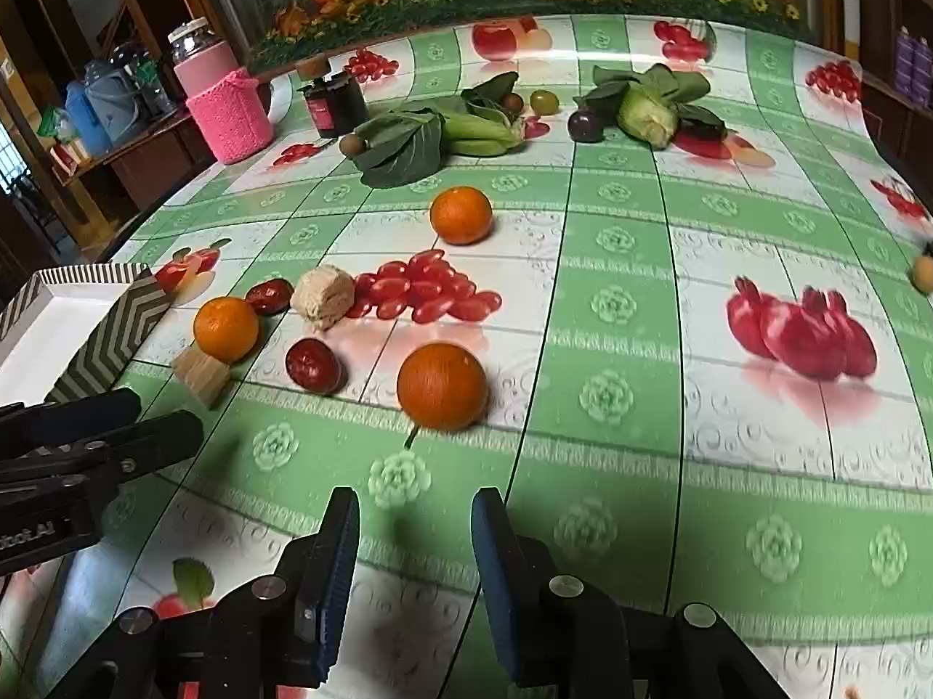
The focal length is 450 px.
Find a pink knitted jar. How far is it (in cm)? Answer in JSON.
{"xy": [232, 120], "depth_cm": 40.8}
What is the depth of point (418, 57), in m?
0.433
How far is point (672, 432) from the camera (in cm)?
13.9
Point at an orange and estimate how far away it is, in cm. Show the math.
Location: (442, 389)
Edge pixels: (397, 386), (487, 386)
Apparent size = 487 − 397 = 90 px
True size ≈ 3.1 cm
Distance = focal length × true size ÷ apparent size = 450 × 3.1 ÷ 90 = 15.5 cm
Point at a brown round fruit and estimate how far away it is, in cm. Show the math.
Location: (313, 366)
Edge pixels: (297, 384), (331, 350)
Apparent size = √((331 − 297)² + (384 − 350)²) = 48 px
True size ≈ 2.0 cm
Distance = focal length × true size ÷ apparent size = 450 × 2.0 ÷ 48 = 18.8 cm
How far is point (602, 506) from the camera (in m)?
0.132
